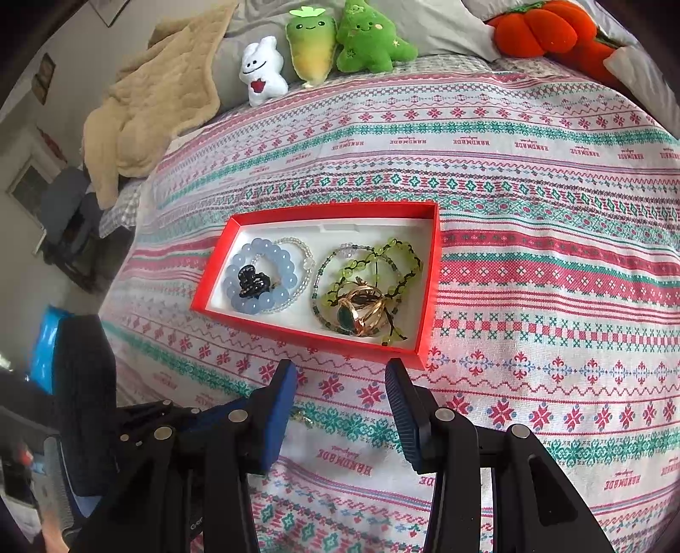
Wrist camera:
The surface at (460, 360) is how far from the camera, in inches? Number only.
6.0
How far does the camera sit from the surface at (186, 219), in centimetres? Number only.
32.7
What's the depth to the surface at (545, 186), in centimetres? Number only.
17.2
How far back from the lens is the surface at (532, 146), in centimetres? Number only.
18.5
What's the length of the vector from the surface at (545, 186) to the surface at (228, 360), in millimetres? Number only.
336
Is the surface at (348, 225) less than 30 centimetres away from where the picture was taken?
yes
